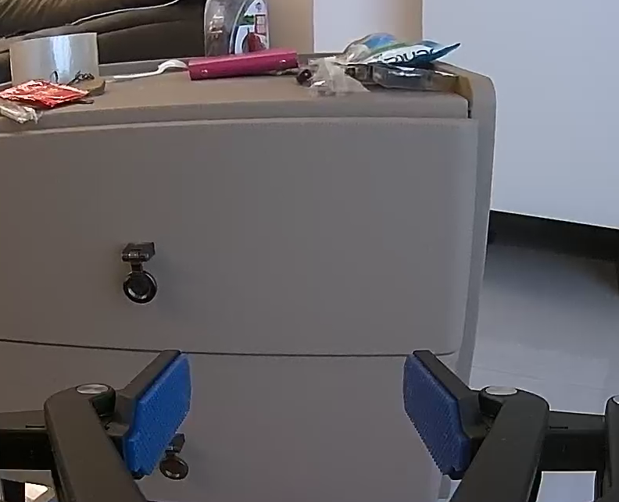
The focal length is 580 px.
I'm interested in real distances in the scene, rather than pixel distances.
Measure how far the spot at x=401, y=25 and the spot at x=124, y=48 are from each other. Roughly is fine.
59 centimeters
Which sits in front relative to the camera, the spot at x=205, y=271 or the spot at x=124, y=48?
The spot at x=205, y=271
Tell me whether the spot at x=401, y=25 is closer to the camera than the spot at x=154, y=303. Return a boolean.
False
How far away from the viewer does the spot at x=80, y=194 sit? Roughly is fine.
34 centimeters
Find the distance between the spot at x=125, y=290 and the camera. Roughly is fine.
35 centimeters
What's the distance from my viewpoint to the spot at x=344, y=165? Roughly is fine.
33 centimeters
